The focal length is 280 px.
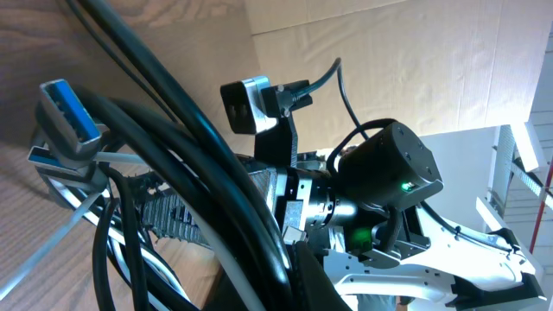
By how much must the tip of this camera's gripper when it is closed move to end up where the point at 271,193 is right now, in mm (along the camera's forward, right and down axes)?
(83, -3, -10)

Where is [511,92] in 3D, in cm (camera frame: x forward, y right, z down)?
(80.1, 67.3, -18.4)

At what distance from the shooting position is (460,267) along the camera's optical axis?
0.307 meters

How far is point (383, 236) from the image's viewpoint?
0.254m

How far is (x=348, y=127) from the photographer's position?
3.031ft

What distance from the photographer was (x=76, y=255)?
23.2cm

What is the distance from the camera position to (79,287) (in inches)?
9.15

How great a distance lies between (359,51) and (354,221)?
67.8cm

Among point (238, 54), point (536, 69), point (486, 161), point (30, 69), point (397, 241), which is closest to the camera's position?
point (30, 69)

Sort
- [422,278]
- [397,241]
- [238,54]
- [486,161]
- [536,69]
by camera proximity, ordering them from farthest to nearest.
1. [486,161]
2. [536,69]
3. [238,54]
4. [422,278]
5. [397,241]

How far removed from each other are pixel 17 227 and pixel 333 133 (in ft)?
2.762

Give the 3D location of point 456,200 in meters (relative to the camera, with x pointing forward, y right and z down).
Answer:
(3.486, 2.227, 0.563)

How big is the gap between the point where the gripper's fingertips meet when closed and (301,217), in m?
0.096

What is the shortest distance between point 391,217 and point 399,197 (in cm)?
3.3

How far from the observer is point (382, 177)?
21.2cm

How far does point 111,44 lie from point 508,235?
21.12 inches

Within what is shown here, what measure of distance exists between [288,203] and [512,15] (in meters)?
0.882

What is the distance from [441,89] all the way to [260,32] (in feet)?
1.835

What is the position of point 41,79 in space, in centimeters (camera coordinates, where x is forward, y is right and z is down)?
(22.0, -18.8, -6.0)

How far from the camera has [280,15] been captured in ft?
2.594

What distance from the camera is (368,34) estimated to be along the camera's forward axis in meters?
0.783

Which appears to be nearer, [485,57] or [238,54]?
[238,54]

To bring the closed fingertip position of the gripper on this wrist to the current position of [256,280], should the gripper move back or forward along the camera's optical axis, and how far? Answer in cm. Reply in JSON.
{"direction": "back", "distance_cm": 2.6}

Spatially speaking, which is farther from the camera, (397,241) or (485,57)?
(485,57)

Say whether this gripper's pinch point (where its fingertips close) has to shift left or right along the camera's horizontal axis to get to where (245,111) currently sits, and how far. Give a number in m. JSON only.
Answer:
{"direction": "left", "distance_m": 0.023}

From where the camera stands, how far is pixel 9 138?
19.5 centimetres
